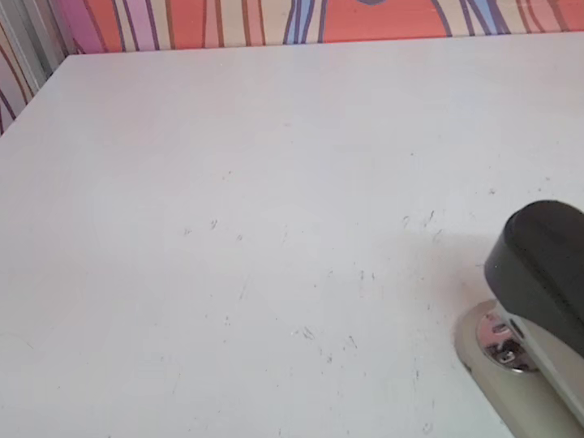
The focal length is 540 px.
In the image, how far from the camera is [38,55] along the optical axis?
46.6 cm

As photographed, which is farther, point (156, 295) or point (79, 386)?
point (156, 295)

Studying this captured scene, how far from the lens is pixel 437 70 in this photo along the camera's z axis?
36.4 cm

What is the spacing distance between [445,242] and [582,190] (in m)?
0.073

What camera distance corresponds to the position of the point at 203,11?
0.453 metres

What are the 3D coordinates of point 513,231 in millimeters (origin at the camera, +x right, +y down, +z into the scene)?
(66, 5, 166)

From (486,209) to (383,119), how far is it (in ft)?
0.298

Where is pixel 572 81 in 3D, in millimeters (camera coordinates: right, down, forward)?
(161, -71, 336)

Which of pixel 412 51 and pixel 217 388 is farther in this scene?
pixel 412 51

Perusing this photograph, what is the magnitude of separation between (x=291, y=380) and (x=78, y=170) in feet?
0.654

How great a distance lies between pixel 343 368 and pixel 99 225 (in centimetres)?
15.8

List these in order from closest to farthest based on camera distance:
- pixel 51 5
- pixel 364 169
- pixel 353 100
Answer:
pixel 364 169 → pixel 353 100 → pixel 51 5

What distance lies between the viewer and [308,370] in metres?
0.208

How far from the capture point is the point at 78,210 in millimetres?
302

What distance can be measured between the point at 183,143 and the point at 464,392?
0.220m

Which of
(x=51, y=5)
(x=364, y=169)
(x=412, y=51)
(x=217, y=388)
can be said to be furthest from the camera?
(x=51, y=5)

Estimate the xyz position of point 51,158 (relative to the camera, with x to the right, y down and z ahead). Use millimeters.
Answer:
(-150, -33, 343)

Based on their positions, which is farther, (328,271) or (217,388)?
(328,271)

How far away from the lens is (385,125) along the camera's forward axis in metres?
0.328

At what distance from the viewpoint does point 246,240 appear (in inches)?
10.57

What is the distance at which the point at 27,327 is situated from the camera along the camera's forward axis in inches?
9.51

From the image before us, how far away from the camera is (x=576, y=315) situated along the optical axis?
0.146 metres

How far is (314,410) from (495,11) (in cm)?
32.7
